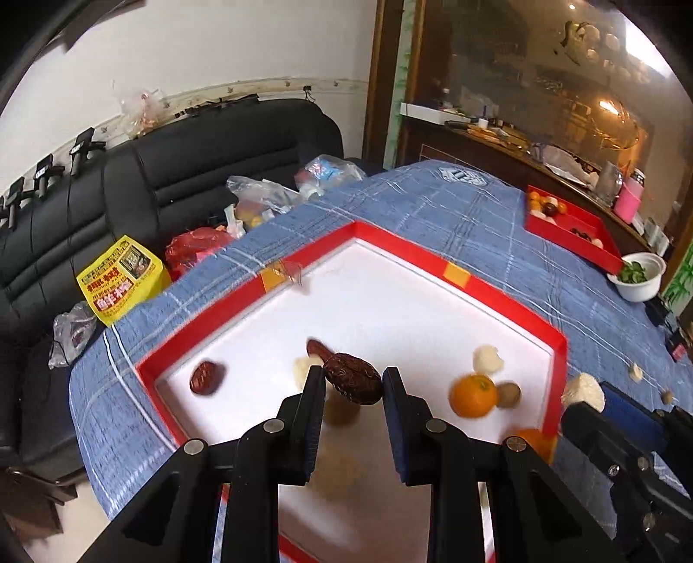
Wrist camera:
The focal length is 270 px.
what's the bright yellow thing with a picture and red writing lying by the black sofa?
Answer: a printed plastic food packet
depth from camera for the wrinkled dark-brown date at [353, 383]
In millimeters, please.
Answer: About 113mm.
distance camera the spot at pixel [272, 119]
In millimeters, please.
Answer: About 869mm.
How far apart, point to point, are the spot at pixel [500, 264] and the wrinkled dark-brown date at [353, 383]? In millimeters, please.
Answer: About 288mm.
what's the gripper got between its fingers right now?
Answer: a wrinkled dark-brown date
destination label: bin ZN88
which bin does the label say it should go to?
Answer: bin ZN88
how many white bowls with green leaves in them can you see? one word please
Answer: one
